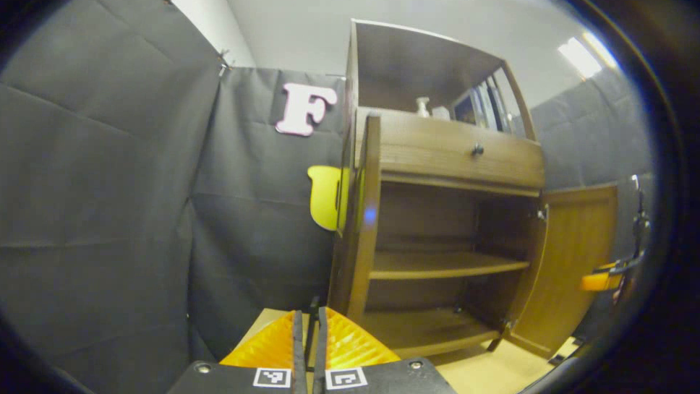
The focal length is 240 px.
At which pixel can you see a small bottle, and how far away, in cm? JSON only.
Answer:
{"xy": [421, 106], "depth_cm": 77.2}

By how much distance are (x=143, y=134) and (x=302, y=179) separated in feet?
2.426

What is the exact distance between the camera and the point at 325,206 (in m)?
1.054

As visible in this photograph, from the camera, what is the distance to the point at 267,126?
3.413ft

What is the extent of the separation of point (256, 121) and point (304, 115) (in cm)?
24.5

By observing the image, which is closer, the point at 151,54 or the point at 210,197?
the point at 151,54

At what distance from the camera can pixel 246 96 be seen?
1024 mm

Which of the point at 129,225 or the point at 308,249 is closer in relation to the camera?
the point at 129,225

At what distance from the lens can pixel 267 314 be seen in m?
0.937

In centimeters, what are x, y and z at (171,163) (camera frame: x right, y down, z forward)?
(-72.4, -16.1, 73.3)

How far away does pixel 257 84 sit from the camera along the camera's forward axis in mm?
1048

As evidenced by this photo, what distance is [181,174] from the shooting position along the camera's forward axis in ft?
2.624

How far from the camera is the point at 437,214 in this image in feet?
2.851

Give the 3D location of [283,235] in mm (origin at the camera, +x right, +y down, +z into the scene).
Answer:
(-300, 200, 1009)

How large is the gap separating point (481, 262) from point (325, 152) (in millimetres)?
857

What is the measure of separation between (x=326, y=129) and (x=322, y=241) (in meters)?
0.621

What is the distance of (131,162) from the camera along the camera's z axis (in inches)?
20.97
